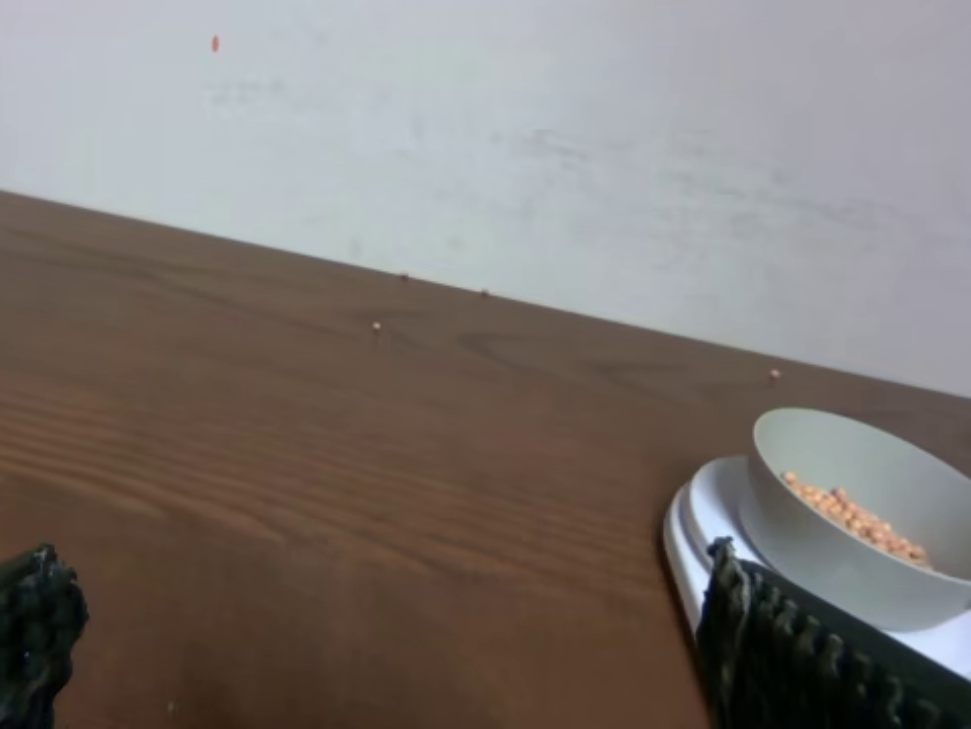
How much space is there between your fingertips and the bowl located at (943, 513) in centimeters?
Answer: 36.1 centimetres
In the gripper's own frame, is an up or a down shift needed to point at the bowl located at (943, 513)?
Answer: down
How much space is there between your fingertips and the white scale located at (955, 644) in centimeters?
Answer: 33.4 centimetres
